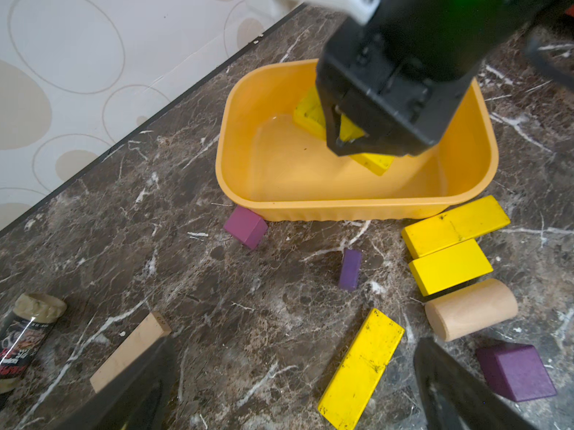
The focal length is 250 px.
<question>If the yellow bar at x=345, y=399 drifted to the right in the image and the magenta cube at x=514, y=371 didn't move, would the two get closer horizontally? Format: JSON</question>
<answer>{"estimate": "yes"}</answer>
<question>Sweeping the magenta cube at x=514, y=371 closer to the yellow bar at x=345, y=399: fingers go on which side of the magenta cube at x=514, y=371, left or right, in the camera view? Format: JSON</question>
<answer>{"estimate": "right"}</answer>
